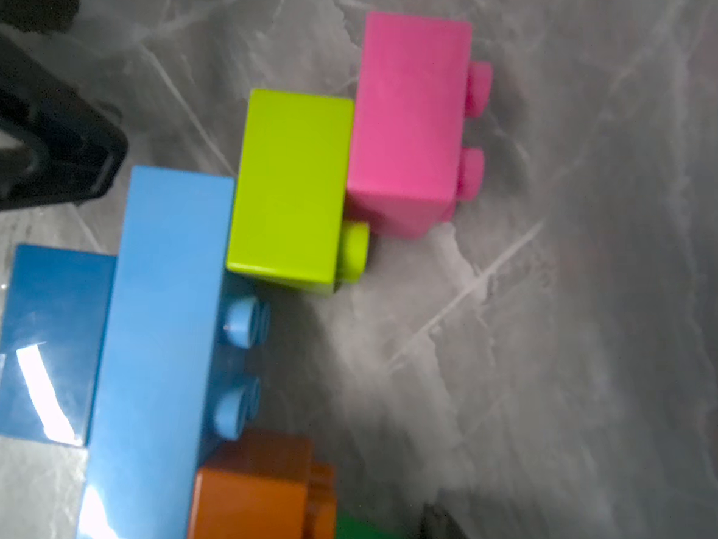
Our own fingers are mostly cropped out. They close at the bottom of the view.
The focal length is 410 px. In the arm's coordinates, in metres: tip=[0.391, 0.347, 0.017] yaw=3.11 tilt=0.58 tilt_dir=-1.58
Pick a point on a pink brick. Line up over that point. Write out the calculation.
Pink brick: at (421, 85)
Spot straight below the gripper: (307, 530)
Error right in the picture ≈ 0.020 m
Error up in the picture ≈ 0.084 m
Picture right, in the arm's axes = (cos(yaw), sin(yaw)) = (cos(3.11), sin(3.11)) = (-1.000, 0.032)
Picture up, in the arm's axes = (-sin(yaw), cos(yaw)) = (-0.032, -1.000)
Move = error right × picture right + error up × picture up = 0.020 × (-1.000, 0.032) + 0.084 × (-0.032, -1.000) = (-0.023, -0.083) m
Target = tip + move = (0.391, 0.347) + (-0.023, -0.083) = (0.368, 0.264) m
Distance to move = √((-0.023)² + (-0.083)²) = 0.086 m
Lined up to begin with (within 0.02 m)? 0.086 ≥ 0.02, so no
